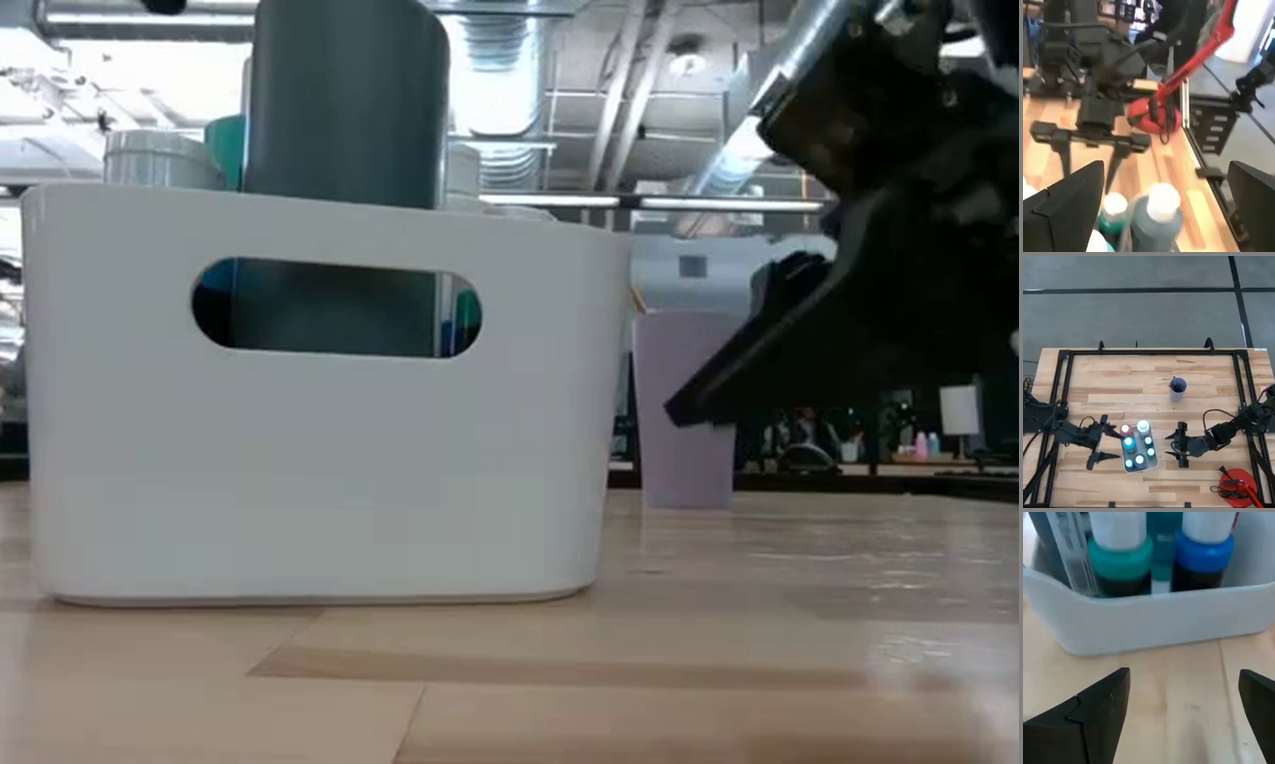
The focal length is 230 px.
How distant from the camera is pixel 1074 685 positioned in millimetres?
156

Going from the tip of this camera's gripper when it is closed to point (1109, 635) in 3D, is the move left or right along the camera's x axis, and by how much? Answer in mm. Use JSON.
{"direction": "left", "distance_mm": 43}

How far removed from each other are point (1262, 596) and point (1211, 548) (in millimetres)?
47

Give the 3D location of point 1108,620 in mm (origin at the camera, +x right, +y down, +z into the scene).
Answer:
(-23, -10, 134)

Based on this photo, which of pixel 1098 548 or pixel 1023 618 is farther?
pixel 1023 618

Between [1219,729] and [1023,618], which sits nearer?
[1219,729]

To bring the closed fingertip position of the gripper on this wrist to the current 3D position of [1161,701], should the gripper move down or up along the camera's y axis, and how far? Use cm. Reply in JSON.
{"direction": "down", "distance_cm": 2.2}

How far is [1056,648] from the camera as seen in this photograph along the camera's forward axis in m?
0.174

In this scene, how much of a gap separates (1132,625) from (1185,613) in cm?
3.4

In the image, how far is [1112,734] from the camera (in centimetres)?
8.4

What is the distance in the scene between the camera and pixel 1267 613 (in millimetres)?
160

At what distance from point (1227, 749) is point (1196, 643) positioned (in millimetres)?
77

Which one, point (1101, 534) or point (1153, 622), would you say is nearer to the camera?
point (1101, 534)

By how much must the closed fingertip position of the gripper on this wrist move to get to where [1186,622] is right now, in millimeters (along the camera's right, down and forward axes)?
(7, -30, 40)

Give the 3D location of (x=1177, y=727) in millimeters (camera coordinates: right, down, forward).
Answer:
(18, 55, 139)

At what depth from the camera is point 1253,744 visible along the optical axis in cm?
13.3

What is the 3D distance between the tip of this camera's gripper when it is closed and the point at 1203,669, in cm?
6.0

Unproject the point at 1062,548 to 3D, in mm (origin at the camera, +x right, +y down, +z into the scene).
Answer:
(-50, -52, 136)

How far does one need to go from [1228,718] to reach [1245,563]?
12.4cm

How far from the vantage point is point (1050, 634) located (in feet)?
0.597

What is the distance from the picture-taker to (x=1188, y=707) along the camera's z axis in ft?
0.482

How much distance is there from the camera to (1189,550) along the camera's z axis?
0.419 feet

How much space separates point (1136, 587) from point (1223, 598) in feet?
0.172

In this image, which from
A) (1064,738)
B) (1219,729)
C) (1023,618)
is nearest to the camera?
(1064,738)

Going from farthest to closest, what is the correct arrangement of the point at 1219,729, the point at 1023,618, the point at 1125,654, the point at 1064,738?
the point at 1023,618, the point at 1125,654, the point at 1219,729, the point at 1064,738

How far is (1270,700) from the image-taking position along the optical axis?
0.078 meters

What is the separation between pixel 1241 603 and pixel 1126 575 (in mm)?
73
